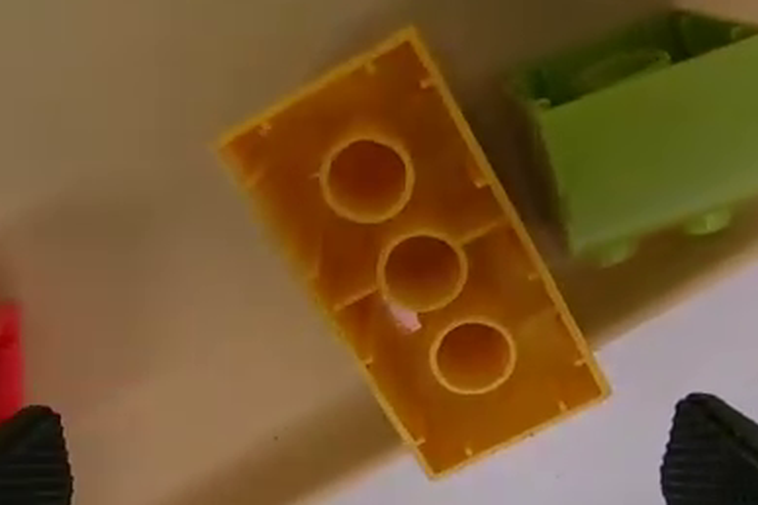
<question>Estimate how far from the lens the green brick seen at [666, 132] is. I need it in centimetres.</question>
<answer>10 centimetres</answer>
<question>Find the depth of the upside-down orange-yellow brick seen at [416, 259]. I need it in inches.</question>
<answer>5 inches</answer>
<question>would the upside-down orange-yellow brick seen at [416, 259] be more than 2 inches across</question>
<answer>Nope</answer>
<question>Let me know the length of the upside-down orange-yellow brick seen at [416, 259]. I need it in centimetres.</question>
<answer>6 centimetres</answer>
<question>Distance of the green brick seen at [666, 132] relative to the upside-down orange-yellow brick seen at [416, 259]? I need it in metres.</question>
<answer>0.04 metres</answer>
